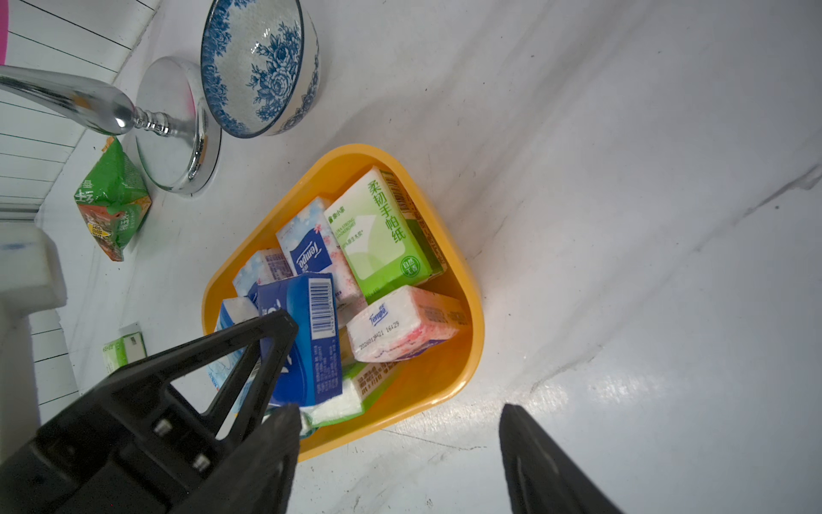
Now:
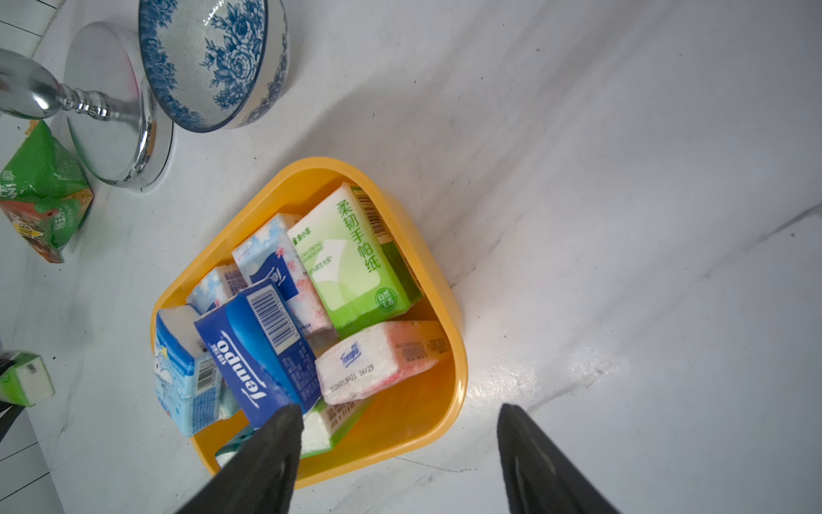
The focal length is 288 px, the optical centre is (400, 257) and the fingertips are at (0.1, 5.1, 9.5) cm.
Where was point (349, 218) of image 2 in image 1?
[378, 196]
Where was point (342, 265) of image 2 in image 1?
[371, 237]
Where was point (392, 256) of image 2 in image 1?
[415, 230]
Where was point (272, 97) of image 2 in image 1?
[305, 107]
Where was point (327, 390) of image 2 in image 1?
[357, 348]
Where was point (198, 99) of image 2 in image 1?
[244, 113]
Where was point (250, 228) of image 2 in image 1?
[292, 212]
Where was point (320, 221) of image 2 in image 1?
[352, 200]
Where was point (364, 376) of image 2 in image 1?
[391, 332]
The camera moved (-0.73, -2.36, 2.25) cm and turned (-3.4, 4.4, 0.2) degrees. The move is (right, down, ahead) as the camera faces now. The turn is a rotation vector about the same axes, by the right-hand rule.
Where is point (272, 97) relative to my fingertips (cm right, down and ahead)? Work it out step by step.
In image 1: (305, 107)
Lens distortion: small, but non-square pixels can throw off triangulation
Depth ~ 19.8 cm
Right of the camera ~ -8.8 cm
Down from the camera ~ -10.2 cm
From the fingertips = (right, down, depth) - fingertips = (-8.8, -10.2, 19.8) - (0.1, 5.1, 9.5) = (-8.9, -15.3, 10.3) cm
Would closing now pinch that exact spot? no
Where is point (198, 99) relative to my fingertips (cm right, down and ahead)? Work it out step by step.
In image 1: (244, 113)
Lens distortion: small, but non-square pixels can throw off triangulation
Depth ~ 22.3 cm
Right of the camera ~ -15.6 cm
Down from the camera ~ -11.4 cm
From the fingertips = (right, down, depth) - fingertips = (-15.6, -11.4, 22.3) - (0.1, 5.1, 9.5) = (-15.7, -16.5, 12.8) cm
Would closing now pinch that exact spot? no
